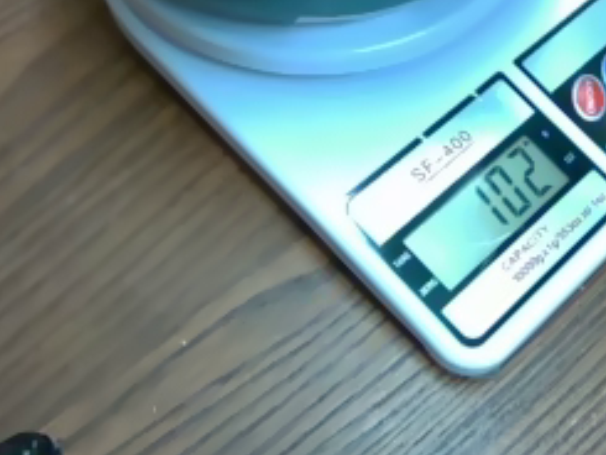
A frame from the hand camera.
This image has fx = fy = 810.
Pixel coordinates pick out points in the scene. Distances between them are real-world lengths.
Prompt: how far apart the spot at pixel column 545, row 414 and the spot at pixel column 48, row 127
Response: 17.7 cm

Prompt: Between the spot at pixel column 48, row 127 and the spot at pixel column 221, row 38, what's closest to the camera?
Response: the spot at pixel column 221, row 38

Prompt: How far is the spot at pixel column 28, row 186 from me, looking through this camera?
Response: 26.4 cm

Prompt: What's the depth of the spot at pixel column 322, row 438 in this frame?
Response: 22.2 cm

